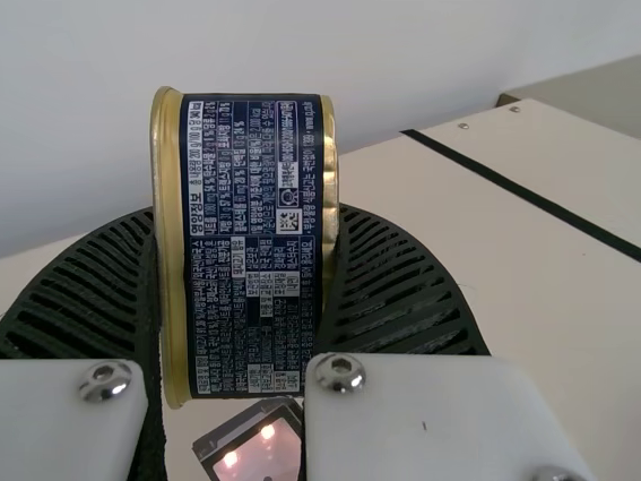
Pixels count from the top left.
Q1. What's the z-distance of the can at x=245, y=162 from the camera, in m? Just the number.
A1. 0.110

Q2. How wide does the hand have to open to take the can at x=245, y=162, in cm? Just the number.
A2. 4.5

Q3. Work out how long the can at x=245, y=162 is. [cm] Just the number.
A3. 8.0

